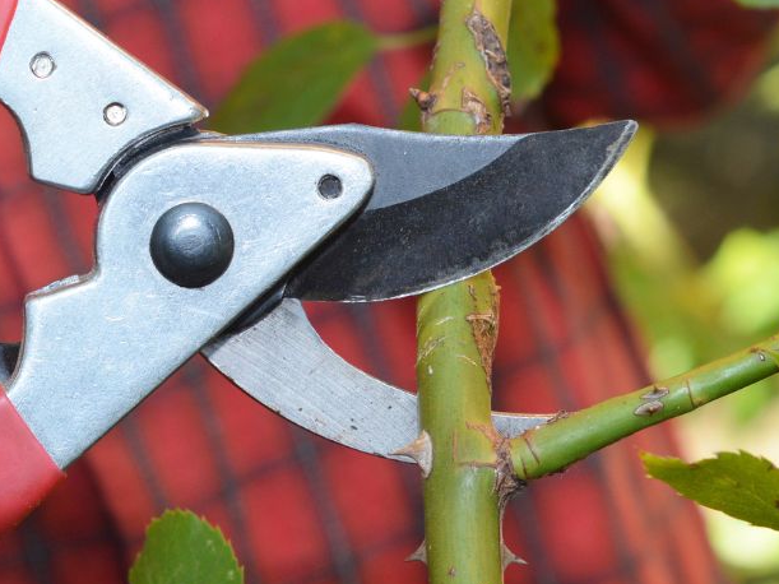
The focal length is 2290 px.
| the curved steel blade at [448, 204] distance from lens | 32.8 centimetres |
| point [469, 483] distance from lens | 29.2 centimetres |
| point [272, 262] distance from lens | 33.2 centimetres |
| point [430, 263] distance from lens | 32.8 centimetres |
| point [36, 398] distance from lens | 33.1 centimetres |
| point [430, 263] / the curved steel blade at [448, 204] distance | 0.9 centimetres |
